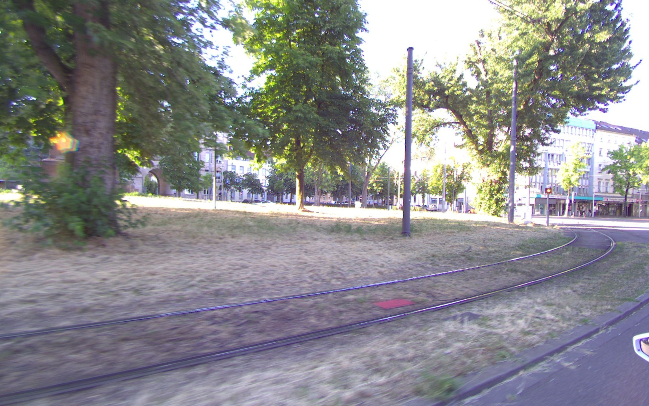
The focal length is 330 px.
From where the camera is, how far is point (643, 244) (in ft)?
46.1

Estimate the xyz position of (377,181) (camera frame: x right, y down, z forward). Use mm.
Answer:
(10636, -4782, 70568)

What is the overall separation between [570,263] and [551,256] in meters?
0.77

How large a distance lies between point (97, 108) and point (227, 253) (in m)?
4.12

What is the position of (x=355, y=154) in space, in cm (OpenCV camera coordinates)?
(150, -256, 1755)

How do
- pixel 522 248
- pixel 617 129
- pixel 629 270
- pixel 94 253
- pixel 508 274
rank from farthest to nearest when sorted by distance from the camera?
pixel 617 129 > pixel 522 248 > pixel 629 270 > pixel 508 274 > pixel 94 253

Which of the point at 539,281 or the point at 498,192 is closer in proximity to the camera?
the point at 539,281

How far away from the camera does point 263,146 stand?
17.8 meters

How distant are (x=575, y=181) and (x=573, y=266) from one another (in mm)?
79063

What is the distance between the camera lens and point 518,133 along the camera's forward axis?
2780 cm

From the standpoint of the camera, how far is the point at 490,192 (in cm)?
2926

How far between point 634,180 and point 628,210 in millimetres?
14196

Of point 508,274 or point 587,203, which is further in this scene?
point 587,203

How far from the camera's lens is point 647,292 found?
604 centimetres

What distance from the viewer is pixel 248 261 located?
6813 millimetres

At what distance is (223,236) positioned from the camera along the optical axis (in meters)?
9.17

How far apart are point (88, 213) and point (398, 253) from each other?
23.6ft

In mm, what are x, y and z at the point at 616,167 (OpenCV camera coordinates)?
(59877, -7489, 68869)

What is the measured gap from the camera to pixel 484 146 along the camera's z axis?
2937 centimetres

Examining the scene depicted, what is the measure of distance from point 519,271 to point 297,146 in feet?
41.9

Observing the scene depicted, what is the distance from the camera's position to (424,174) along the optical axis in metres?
75.9

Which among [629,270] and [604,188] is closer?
[629,270]

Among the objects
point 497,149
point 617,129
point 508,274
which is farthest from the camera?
point 617,129
